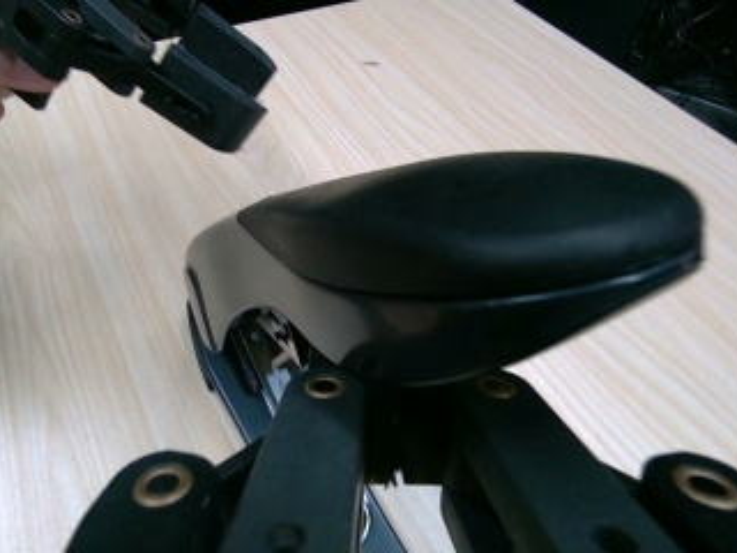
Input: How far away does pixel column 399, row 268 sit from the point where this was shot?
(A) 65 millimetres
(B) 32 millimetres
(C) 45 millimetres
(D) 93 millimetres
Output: A
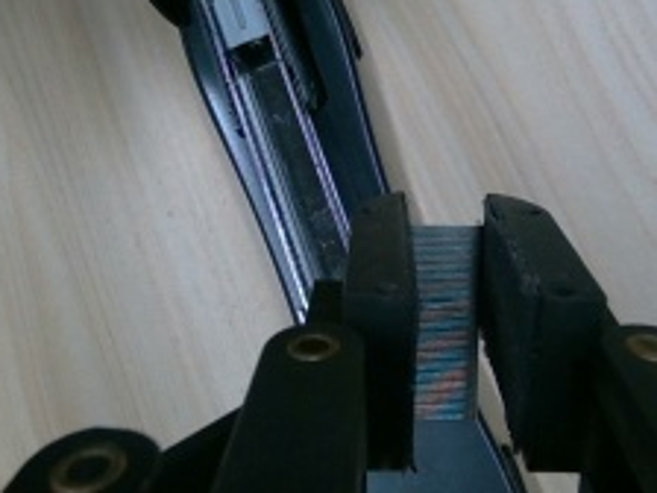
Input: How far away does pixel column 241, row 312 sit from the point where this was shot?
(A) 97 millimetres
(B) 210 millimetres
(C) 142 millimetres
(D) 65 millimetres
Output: B
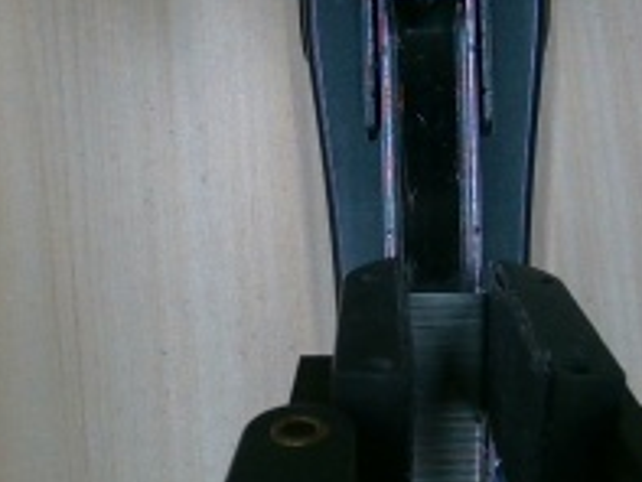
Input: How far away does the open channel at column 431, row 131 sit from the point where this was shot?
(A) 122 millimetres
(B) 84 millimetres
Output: A
